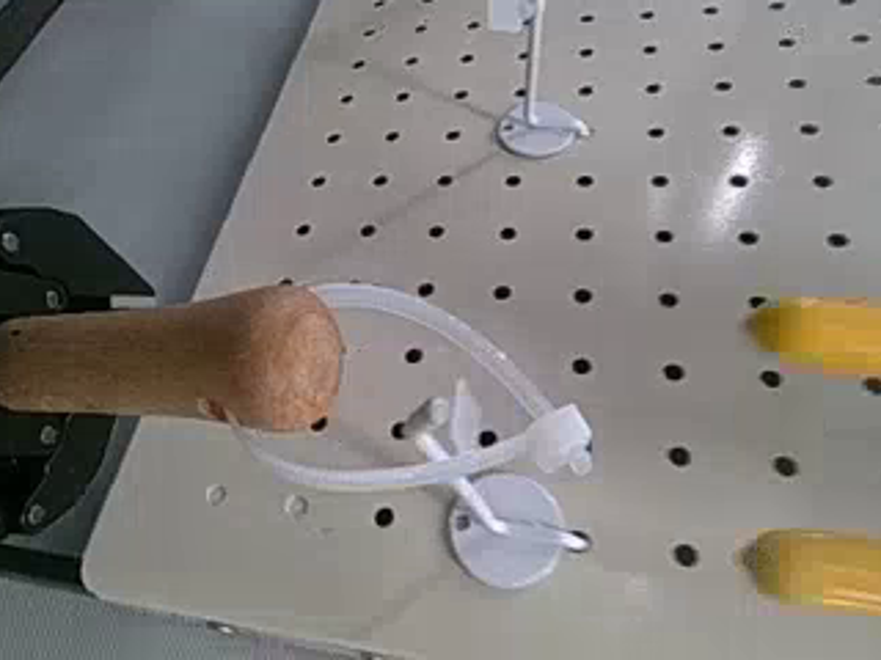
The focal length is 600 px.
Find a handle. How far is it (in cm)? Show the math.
Pixel: (841, 570)
Endpoints: (858, 613), (870, 539)
Apparent span = √((870 − 858)² + (613 − 539)²) = 75 px
True span ≈ 1.1 cm
Distance from the camera = focal length × true span / apparent span = 600 × 1.1 / 75 = 8.8 cm
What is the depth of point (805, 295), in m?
0.200
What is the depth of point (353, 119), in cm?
29.0
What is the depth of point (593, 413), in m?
0.191
